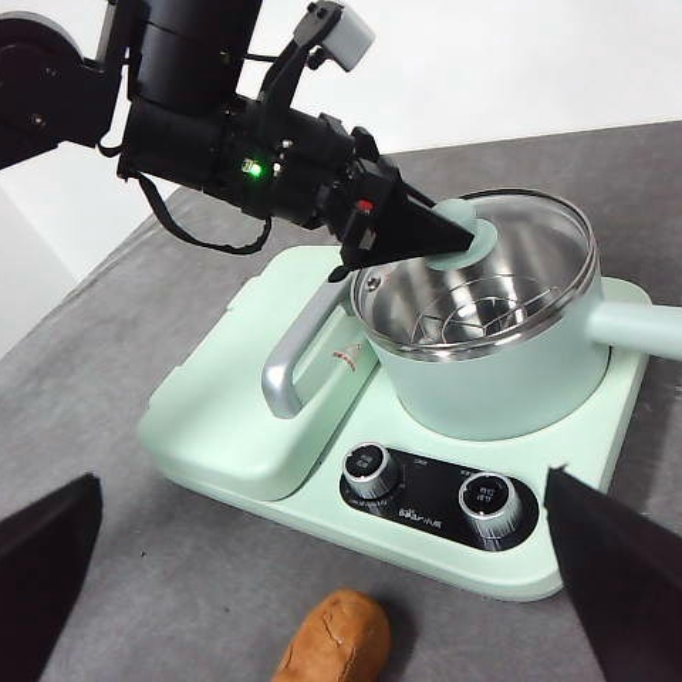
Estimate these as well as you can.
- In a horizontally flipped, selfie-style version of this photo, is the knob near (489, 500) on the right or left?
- Left.
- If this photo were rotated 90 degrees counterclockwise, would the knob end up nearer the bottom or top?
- Top.
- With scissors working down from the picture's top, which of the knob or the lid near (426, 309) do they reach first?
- The lid.
